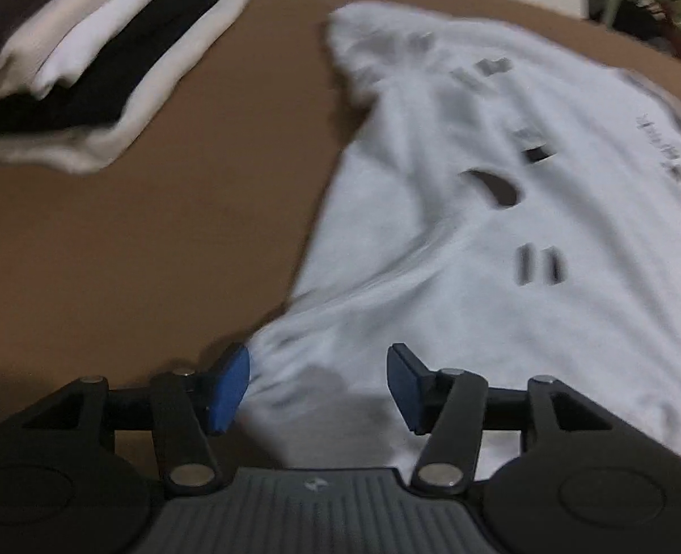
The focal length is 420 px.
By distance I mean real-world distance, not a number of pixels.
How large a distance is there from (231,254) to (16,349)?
14.6cm

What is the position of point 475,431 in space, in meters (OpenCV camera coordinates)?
(0.027, 0.030, 0.076)

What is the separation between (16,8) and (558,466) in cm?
33.9

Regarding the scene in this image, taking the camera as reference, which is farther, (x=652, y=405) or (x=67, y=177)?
(x=67, y=177)

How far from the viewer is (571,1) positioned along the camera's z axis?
2.305 feet

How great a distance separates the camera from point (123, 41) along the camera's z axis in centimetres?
27.4

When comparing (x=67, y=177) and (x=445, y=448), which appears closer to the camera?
(x=445, y=448)

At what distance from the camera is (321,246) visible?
0.777 feet

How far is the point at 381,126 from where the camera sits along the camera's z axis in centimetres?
30.5

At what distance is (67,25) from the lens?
0.216 m

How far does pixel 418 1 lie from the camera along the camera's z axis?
1.649 feet

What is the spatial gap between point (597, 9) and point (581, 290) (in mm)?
1119

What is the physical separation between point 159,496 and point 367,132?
0.288 meters

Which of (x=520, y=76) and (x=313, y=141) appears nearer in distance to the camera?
(x=313, y=141)

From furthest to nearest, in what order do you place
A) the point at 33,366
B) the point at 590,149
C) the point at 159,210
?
the point at 590,149
the point at 159,210
the point at 33,366

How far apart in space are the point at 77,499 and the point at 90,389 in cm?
4.0

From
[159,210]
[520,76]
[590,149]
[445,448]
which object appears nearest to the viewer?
[445,448]

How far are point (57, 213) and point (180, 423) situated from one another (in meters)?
0.255

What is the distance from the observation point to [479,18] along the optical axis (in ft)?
1.592

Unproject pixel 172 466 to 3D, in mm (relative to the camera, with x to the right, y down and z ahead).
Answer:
(-28, 32, 61)

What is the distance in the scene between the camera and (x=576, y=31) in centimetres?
52.1

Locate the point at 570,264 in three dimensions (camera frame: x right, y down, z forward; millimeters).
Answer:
(148, -7, 242)

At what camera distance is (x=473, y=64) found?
1.230 ft
